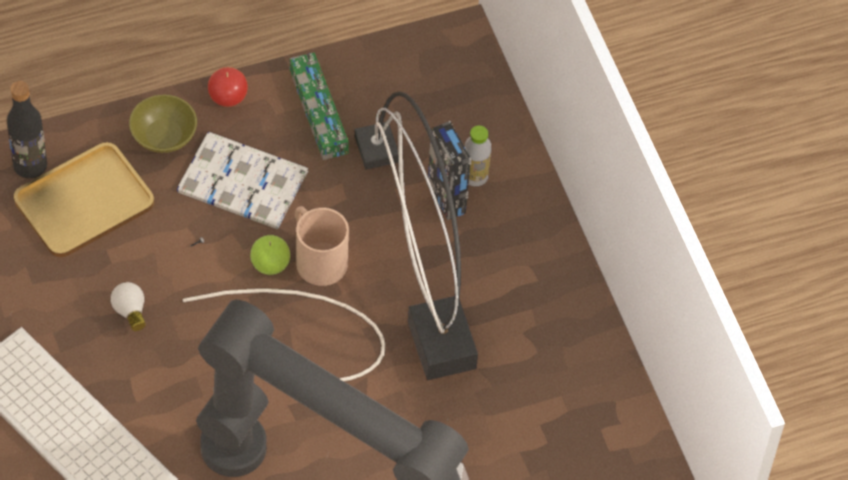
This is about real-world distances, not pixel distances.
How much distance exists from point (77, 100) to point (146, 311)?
1.069m

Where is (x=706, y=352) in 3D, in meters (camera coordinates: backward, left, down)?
(-4.554, -0.442, 0.176)

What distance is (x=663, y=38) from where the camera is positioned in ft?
19.808

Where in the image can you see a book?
(242, 180)

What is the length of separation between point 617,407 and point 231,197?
0.768 meters

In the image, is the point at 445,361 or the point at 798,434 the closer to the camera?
the point at 445,361

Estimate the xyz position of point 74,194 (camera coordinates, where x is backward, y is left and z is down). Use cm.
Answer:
(-505.3, 60.6, -7.9)

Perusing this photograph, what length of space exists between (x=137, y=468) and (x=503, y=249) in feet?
2.470

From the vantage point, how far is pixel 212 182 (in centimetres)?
506.9

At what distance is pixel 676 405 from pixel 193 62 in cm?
159.7

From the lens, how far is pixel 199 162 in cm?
509.0

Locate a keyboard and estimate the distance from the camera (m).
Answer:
[67,419], 4.802 m

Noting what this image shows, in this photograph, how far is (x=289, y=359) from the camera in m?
4.451

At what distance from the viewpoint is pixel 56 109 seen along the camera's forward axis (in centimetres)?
588.6

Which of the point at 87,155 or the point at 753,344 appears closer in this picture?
the point at 87,155

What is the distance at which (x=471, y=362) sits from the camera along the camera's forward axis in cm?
487.4

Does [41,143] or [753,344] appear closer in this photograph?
[41,143]

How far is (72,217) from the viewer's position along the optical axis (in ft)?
16.495

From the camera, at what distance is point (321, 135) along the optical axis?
5094mm
